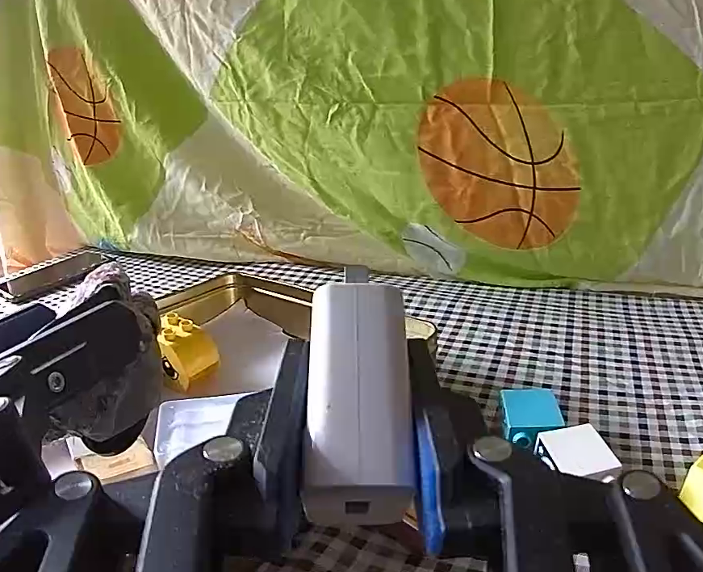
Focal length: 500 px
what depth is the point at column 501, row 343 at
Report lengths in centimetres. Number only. 39.3
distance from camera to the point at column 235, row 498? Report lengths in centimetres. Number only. 7.3
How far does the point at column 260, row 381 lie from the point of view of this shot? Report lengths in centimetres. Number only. 34.1
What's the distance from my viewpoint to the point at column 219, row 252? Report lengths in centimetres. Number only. 58.8
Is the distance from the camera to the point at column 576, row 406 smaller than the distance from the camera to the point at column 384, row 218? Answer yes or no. yes
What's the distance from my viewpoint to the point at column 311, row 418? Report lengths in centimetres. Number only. 9.2
